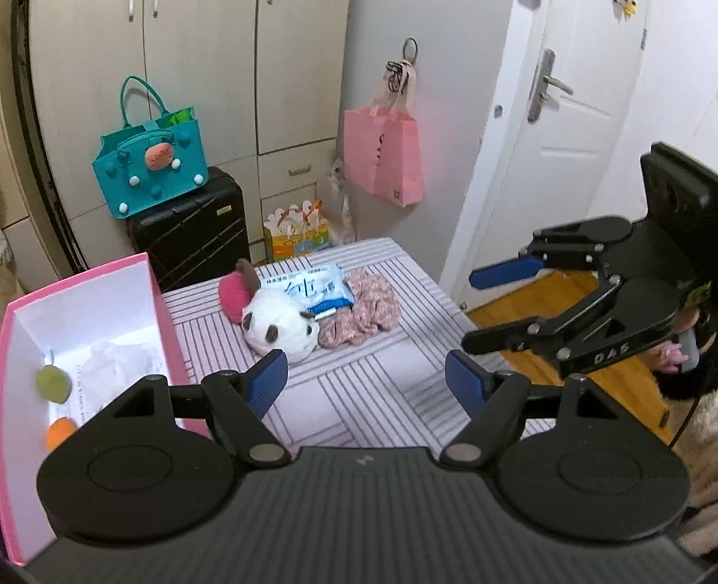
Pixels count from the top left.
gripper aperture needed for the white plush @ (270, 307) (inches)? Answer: 3.2 inches
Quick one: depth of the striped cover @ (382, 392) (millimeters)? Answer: 348 millimeters
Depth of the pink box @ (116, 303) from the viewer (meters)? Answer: 0.310 meters
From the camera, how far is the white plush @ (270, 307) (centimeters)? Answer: 32.6 centimeters
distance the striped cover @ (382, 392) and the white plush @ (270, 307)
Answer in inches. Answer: 5.9 inches
